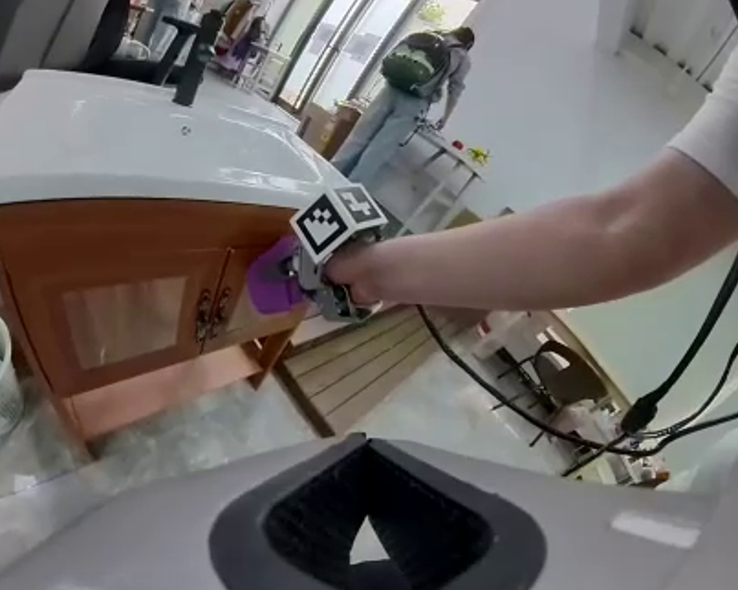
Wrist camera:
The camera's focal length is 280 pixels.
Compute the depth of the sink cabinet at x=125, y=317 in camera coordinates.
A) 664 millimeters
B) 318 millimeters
B
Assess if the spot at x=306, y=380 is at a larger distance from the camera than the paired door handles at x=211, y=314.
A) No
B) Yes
B
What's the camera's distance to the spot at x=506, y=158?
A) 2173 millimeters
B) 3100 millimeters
A
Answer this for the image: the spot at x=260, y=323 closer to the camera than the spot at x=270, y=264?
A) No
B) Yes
A
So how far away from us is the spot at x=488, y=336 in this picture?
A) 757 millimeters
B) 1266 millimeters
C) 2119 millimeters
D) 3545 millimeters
C
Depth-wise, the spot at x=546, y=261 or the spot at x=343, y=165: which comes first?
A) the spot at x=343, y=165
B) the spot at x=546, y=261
B
